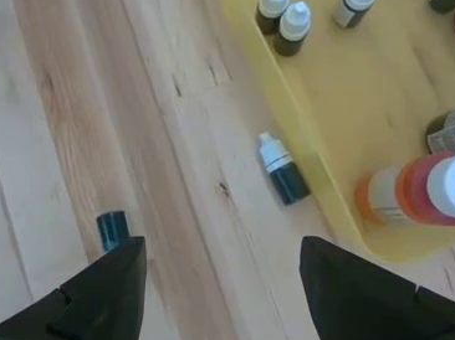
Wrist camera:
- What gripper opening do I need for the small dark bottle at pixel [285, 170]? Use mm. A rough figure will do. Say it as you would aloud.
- Eighteen millimetres.
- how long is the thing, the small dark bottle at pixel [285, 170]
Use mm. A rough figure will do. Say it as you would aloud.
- Forty-nine millimetres.
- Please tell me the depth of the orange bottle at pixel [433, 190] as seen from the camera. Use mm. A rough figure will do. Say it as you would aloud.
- One hundred seventy-six millimetres.
